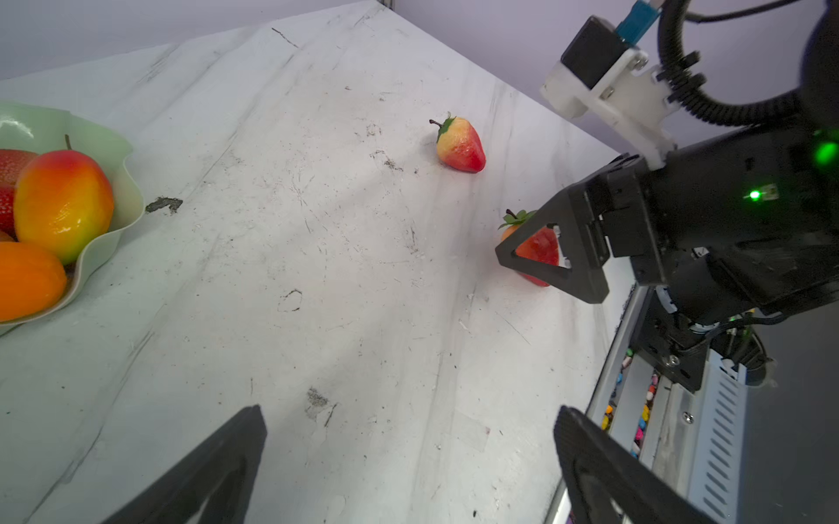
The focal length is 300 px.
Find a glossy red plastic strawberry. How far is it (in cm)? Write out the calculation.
Pixel: (459, 146)
Edge pixels: (437, 151), (479, 137)
Apparent size = √((479 - 437)² + (151 - 137)²) = 44 px
Physical size ≈ 5.8 cm
Distance = focal length · physical size / apparent size = 300 · 5.8 / 44 = 39.5 cm
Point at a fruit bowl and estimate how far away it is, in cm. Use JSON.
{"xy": [100, 143], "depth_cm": 26.3}
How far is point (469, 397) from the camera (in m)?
0.261
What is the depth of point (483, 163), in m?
0.409
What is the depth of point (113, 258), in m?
0.267
